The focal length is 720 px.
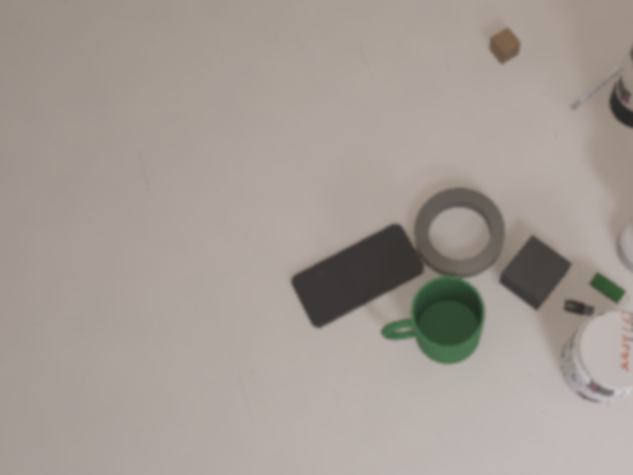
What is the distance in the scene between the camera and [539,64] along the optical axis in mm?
944

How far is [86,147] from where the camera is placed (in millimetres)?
1018

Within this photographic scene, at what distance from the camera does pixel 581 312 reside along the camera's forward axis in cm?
82.1

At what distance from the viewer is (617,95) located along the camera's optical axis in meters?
0.870

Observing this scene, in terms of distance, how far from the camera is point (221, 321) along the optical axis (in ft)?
2.968

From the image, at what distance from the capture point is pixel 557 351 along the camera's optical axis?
0.820m

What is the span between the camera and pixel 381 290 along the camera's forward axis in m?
0.873

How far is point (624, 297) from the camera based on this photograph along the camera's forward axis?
819mm

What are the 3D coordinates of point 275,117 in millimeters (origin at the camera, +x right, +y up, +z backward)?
(-51, 160, -984)

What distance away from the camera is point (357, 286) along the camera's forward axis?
2.888 feet
